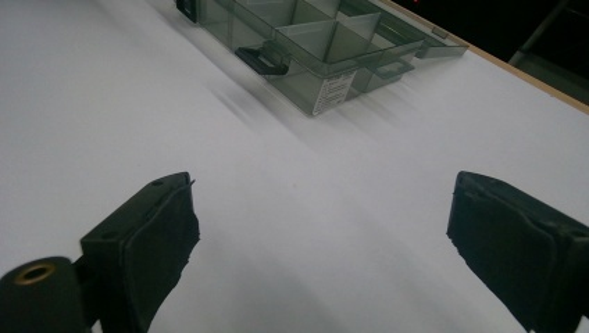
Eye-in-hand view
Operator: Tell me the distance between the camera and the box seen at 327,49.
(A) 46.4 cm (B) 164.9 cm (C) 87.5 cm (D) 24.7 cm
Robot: D
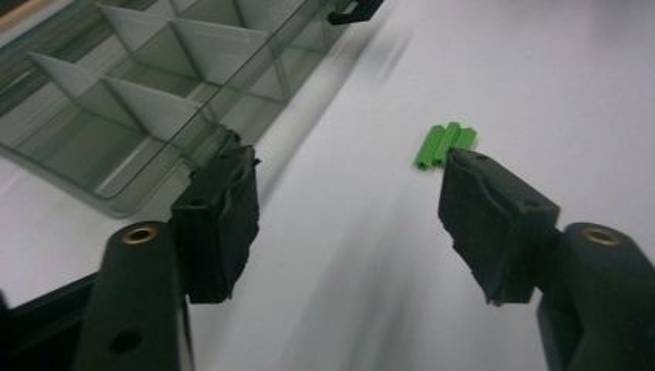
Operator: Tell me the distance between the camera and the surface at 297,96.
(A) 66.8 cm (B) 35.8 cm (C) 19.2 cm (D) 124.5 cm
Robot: C
